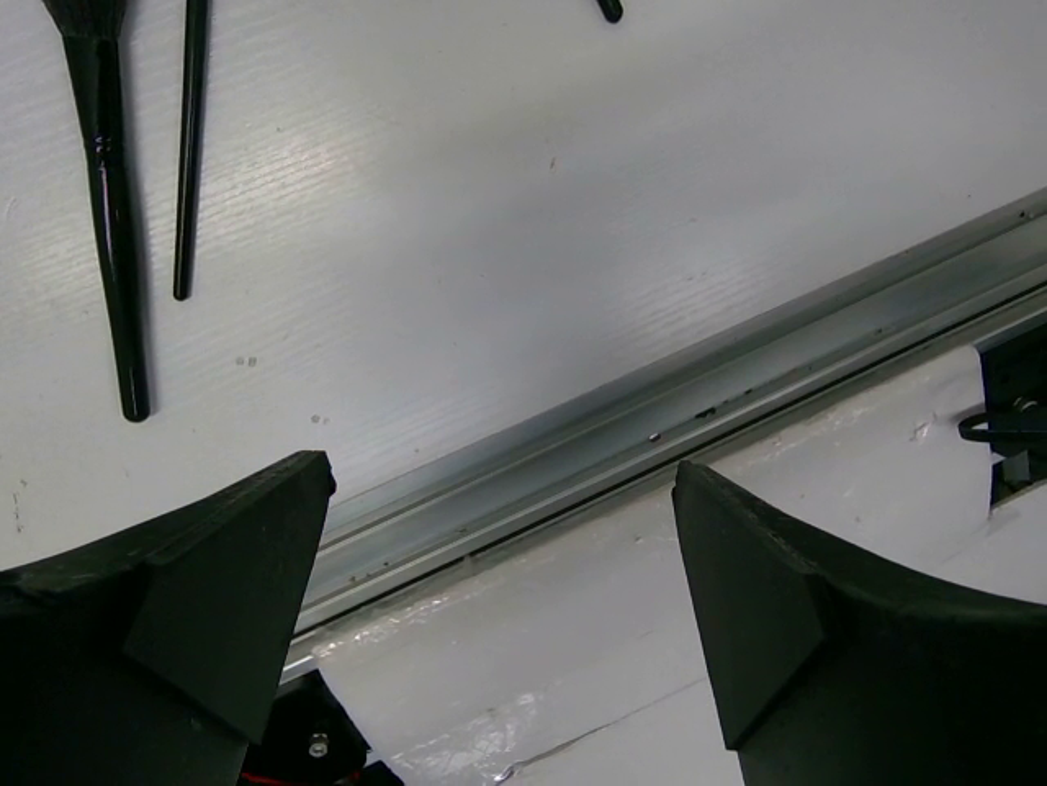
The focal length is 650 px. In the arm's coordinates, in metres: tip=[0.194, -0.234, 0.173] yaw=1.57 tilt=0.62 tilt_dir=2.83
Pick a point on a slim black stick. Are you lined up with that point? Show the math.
Slim black stick: pixel (198, 40)
Going straight down, the gripper lands at: (438, 332)
Error right in the image: about -0.088 m
Error up in the image: about 0.119 m
Image right, in the arm's axes = (cos(yaw), sin(yaw)) = (cos(1.57), sin(1.57)) = (0.001, 1.000)
Image up, in the arm's axes = (-sin(yaw), cos(yaw)) = (-1.000, 0.001)
Move = error right * image right + error up * image up = -0.088 * (0.001, 1.000) + 0.119 * (-1.000, 0.001) = (-0.119, -0.088) m
New position = tip + move = (0.194, -0.234) + (-0.119, -0.088) = (0.075, -0.322) m
Length of the move = sqrt((-0.119)^2 + (-0.088)^2) = 0.148 m
Lined up (within 0.02 m)? 0.148 >= 0.02, so no
